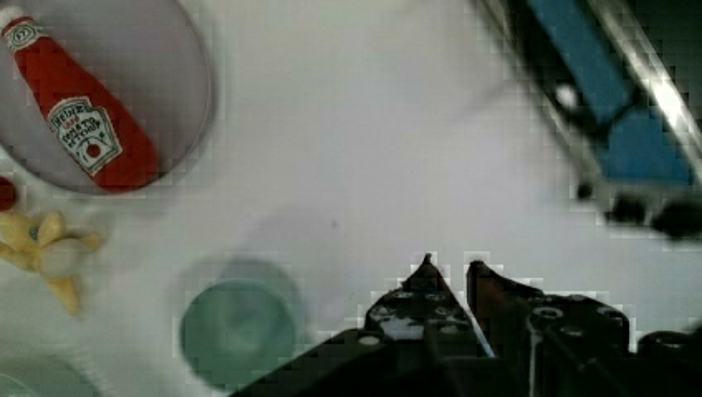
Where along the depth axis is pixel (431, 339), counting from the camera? ~4.2 in
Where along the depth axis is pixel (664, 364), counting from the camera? ~3.6 in
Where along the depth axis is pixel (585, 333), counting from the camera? ~4.4 in
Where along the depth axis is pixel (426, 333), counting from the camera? ~4.3 in
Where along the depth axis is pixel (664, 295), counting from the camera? ~21.4 in
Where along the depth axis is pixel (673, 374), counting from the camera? ~3.4 in
